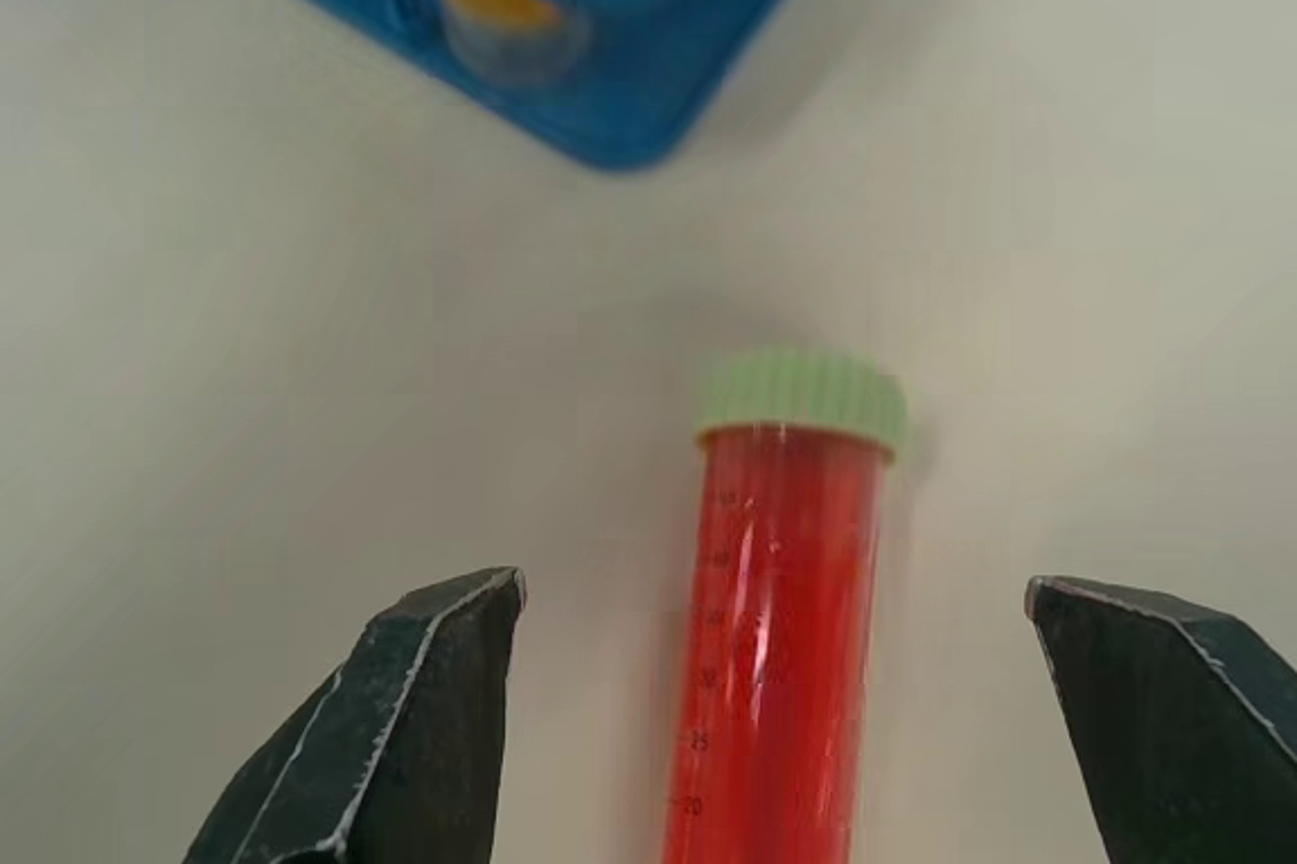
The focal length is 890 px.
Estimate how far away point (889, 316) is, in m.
0.17
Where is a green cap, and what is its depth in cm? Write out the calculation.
Location: (828, 391)
Endpoints: (704, 386), (905, 408)
Apparent size = sqrt((905 - 704)^2 + (408 - 386)^2) = 202 px
Physical size: about 3.5 cm
Depth = focal length * physical size / apparent size = 890 * 3.5 / 202 = 15.4 cm
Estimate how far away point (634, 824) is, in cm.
15.0
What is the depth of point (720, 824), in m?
0.14
